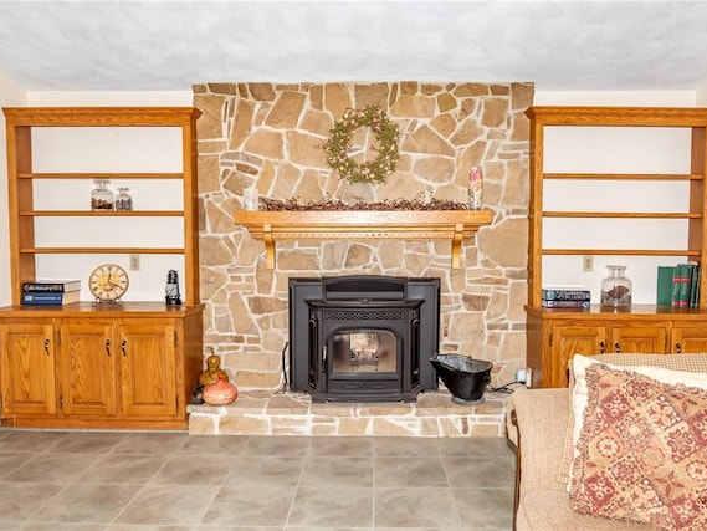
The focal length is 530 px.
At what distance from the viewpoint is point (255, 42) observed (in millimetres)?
3339

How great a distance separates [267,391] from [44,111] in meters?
2.56

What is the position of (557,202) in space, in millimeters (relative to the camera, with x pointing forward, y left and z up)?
(4069, -1565, 486)

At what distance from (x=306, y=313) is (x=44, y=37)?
2.44m

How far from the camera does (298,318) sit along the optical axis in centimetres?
396

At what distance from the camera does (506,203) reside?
4.00m

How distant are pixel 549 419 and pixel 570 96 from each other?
2949 mm

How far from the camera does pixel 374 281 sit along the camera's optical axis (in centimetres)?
394

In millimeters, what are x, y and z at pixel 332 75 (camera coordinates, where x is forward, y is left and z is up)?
(3865, 153, 1381)

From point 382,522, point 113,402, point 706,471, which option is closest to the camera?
point 706,471

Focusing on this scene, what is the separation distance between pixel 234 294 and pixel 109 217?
114 cm

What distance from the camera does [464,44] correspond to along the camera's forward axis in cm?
332

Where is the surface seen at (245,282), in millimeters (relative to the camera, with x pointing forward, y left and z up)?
(4081, 828, -133)

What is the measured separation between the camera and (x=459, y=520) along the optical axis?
8.23 feet

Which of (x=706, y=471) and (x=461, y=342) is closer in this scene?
(x=706, y=471)

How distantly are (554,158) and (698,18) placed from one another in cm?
129

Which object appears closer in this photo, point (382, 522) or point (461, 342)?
point (382, 522)

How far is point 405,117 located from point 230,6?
1.54 metres

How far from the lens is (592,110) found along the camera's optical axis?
12.1ft

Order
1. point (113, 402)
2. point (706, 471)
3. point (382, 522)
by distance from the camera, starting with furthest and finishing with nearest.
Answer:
1. point (113, 402)
2. point (382, 522)
3. point (706, 471)

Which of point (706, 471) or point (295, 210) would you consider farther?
point (295, 210)

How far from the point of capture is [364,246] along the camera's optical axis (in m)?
4.05

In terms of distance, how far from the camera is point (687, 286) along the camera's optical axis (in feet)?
12.5
